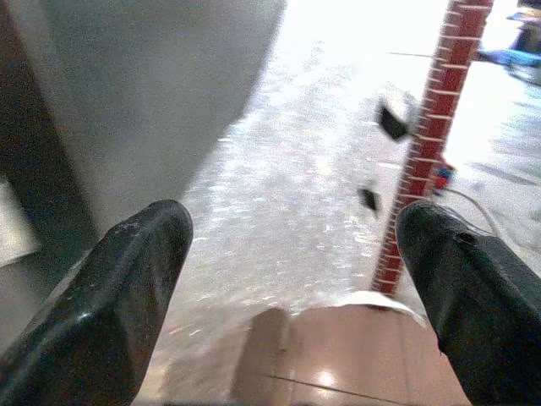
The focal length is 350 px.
1. Guess how far the surface at (x=336, y=370) is from the lens. Use mm.
881 mm.
2. i need the depth for the surface at (x=120, y=368)
Use mm.
63 mm.
3. How far off is the surface at (x=124, y=333) from whoever took this picture (mm)?
63 mm.
4. What's the range from the camera to the surface at (x=505, y=271) (mm)?
64 mm.
5. what is distance between the surface at (x=452, y=13) and the surface at (x=505, y=271)
Use mm.
712 mm.
6. Less than 420 mm from the camera: is that where the surface at (x=452, y=13) is?
Nope.
7. camera to the surface at (x=450, y=269) distance pls
Use mm.
75 mm.
